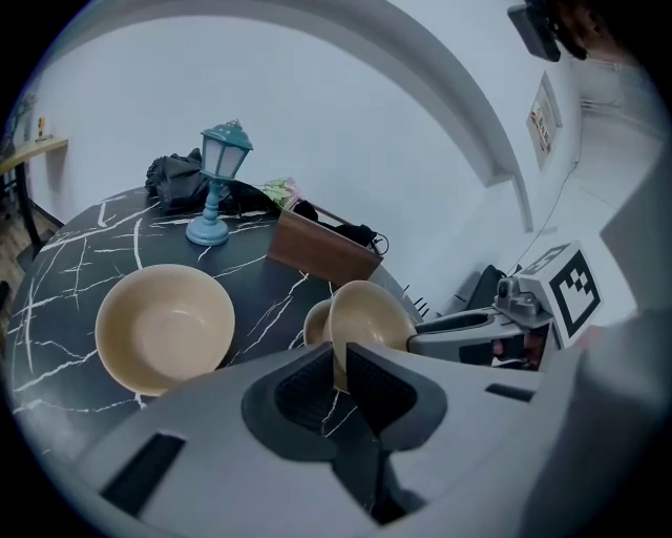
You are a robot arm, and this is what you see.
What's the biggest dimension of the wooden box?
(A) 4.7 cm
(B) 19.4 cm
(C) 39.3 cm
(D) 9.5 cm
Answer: B
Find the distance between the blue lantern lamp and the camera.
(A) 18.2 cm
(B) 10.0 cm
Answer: A
